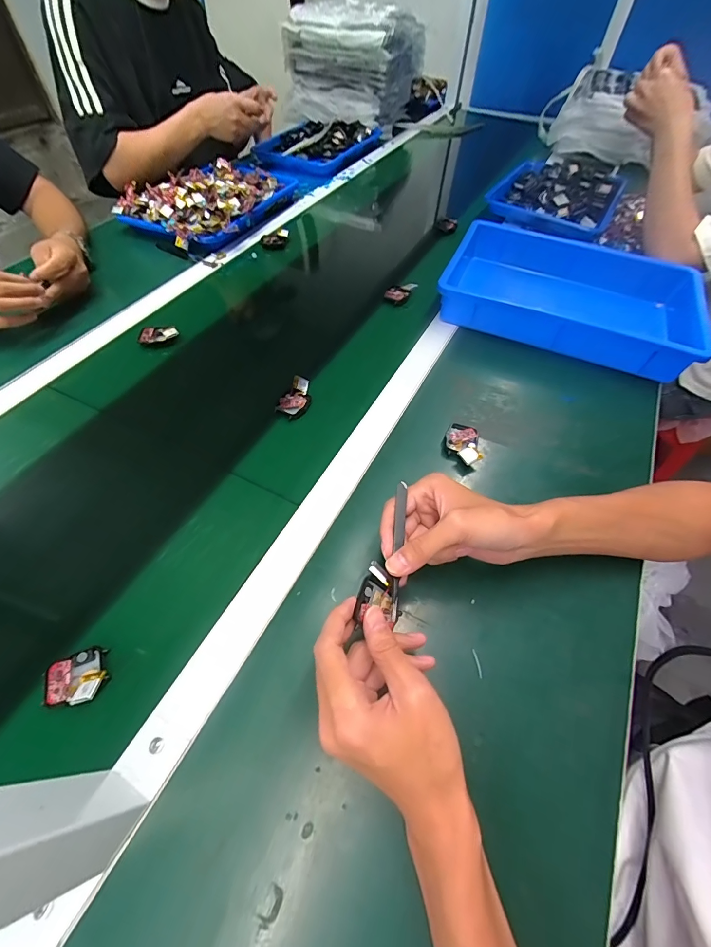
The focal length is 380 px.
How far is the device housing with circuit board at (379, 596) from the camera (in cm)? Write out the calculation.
Edges: (373, 561), (392, 627)
Actual size ≈ 5.5 cm
Size in pixels = √((392 − 373)² + (627 − 561)²) = 69 px
Distance = focal length × actual size ÷ size in pixels = 380 × 5.5 ÷ 69 = 30.3 cm
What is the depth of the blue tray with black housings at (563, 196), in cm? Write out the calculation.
Edges: (495, 184), (614, 214)
Actual size ≈ 27.7 cm
Size in pixels = √((614 − 495)² + (214 − 184)²) = 123 px
Distance = focal length × actual size ÷ size in pixels = 380 × 27.7 ÷ 123 = 85.6 cm
